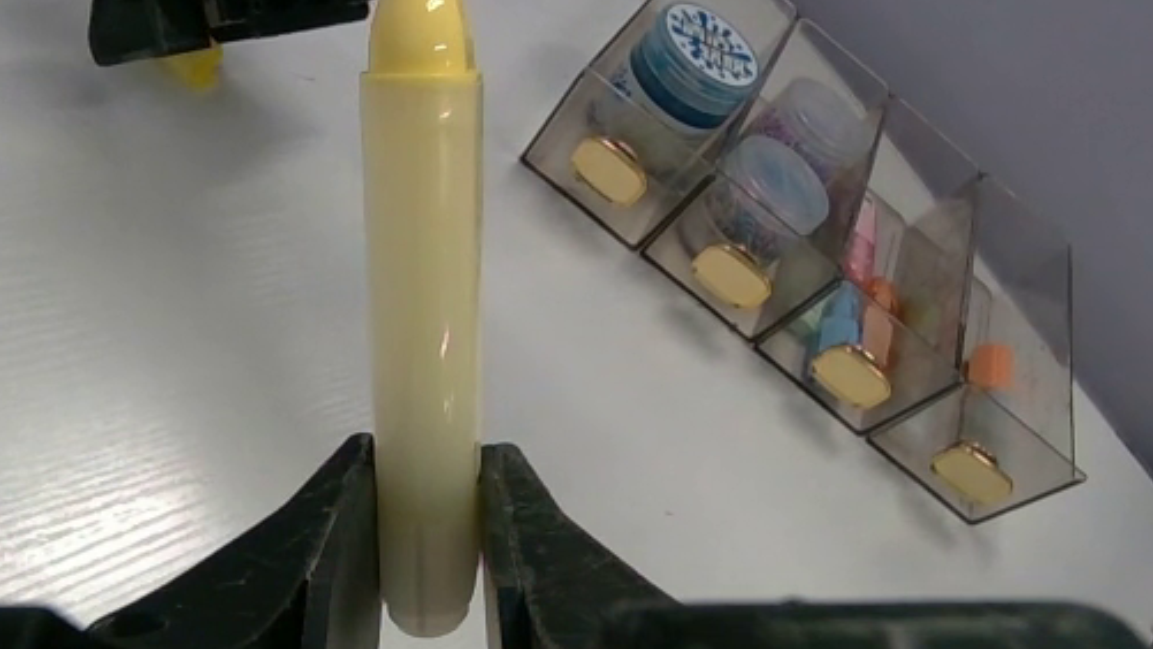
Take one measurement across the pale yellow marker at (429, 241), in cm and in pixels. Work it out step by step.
Real span ≈ 1.3 cm
Endpoints: (369, 241), (479, 241)
Span in the image = 479 - 369 = 110 px
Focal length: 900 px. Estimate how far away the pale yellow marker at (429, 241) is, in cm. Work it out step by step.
Depth = focal length · real span / span in the image = 900 · 1.3 / 110 = 10.6 cm
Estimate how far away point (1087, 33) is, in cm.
61.2
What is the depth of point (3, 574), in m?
0.26
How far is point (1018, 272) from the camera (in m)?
0.60
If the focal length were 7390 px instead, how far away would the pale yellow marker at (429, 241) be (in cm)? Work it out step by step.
Depth = focal length · real span / span in the image = 7390 · 1.3 / 110 = 87.3 cm
